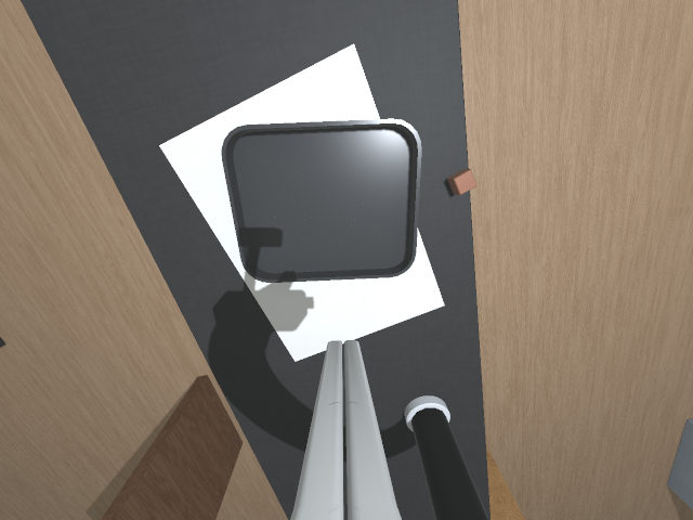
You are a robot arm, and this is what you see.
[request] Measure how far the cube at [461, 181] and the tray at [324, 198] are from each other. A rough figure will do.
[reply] approx. 197 mm
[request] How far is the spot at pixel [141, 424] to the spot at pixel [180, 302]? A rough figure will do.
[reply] approx. 1470 mm
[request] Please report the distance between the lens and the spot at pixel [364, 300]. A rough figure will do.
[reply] approx. 453 mm
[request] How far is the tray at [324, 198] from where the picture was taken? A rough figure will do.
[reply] approx. 389 mm
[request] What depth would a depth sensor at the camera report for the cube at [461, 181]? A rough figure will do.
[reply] approx. 363 mm
